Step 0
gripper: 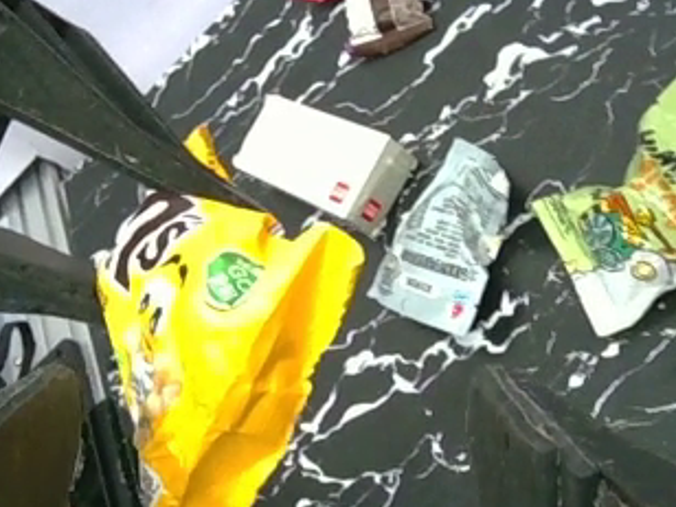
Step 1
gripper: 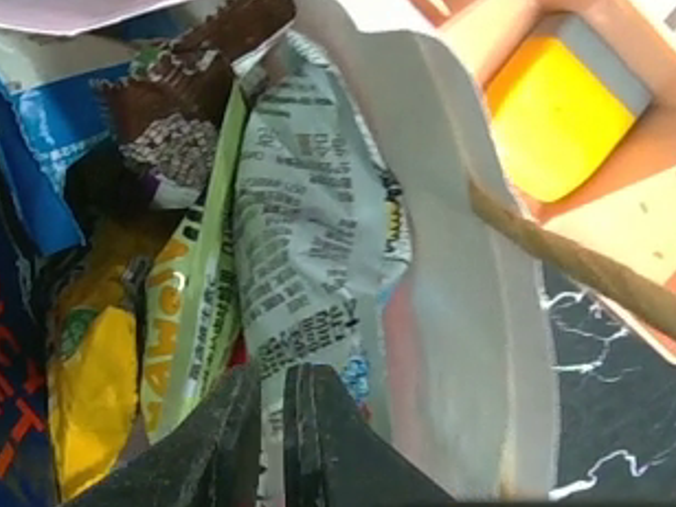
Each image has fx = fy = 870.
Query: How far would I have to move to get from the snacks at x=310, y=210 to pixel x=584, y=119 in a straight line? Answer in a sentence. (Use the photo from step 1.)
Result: The snacks at x=310, y=210 and pixel x=584, y=119 sit about 14.2 centimetres from each other.
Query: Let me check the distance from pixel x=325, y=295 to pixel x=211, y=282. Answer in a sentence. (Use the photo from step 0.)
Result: Measured point to point, pixel x=325, y=295 and pixel x=211, y=282 are 1.9 centimetres apart.
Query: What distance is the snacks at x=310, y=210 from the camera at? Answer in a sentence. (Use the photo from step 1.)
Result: Looking through the camera, the snacks at x=310, y=210 is about 17.7 centimetres away.
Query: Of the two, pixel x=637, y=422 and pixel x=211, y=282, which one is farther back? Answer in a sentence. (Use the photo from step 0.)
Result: Measured from the camera, the farther of pixel x=637, y=422 and pixel x=211, y=282 is pixel x=637, y=422.
